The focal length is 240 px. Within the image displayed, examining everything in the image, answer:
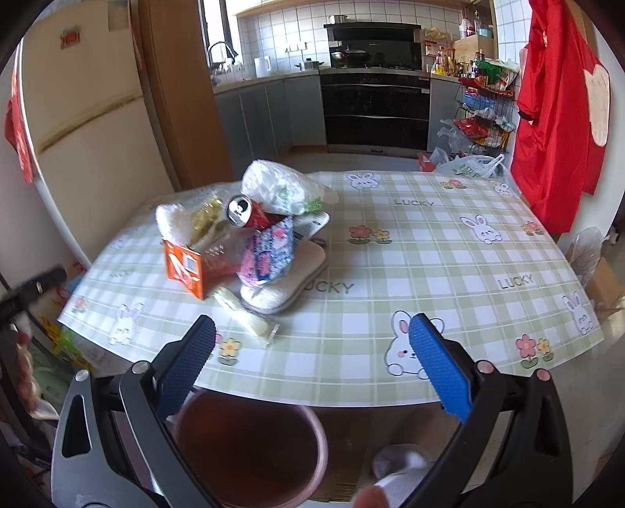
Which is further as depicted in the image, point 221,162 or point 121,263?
point 221,162

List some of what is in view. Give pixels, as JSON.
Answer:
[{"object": "red apron", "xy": [555, 117]}, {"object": "brown bin", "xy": [250, 449]}, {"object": "pale clear wrapper", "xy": [250, 319]}, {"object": "wire rack", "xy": [484, 113]}]

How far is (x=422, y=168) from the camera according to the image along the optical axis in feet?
4.695

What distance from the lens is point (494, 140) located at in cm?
104.4

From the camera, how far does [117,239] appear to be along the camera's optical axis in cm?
55.2

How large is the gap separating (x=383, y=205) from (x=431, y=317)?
28.3cm

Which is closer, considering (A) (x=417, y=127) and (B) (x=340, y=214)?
(B) (x=340, y=214)

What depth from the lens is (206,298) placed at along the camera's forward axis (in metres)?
0.361

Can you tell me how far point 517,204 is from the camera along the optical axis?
0.470 metres

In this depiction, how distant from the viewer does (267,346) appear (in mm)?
291

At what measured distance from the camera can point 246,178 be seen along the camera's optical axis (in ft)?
1.289

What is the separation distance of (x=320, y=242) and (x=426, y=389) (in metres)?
0.295

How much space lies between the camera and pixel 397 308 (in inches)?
12.30

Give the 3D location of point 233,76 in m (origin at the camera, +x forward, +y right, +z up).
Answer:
(1.872, -0.809, 1.770)

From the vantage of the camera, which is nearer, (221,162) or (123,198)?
(123,198)

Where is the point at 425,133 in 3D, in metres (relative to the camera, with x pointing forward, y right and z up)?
(1.700, 0.950, 0.991)

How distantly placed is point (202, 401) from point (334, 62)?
8.051 feet

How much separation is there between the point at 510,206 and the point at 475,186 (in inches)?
4.69
